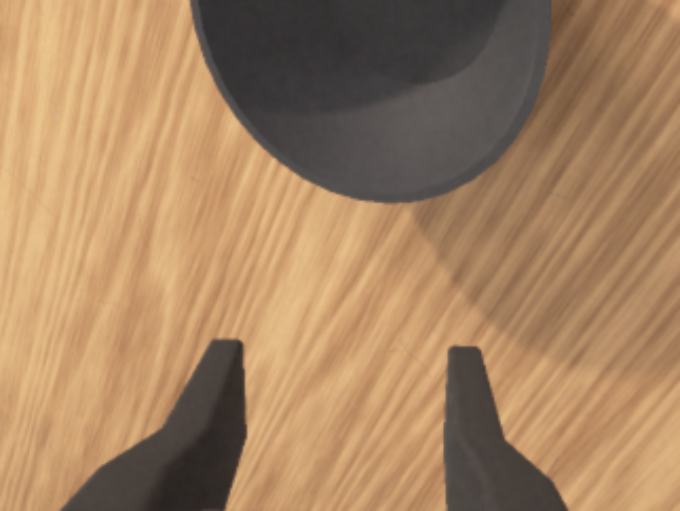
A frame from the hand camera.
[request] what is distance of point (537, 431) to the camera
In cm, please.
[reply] 30.6 cm
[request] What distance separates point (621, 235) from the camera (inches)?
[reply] 10.2 in
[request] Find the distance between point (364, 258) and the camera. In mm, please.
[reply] 310 mm
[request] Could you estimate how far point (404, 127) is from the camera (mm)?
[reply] 262 mm
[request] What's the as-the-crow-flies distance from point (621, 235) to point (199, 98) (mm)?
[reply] 151 mm
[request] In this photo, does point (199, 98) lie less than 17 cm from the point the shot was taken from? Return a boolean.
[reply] false
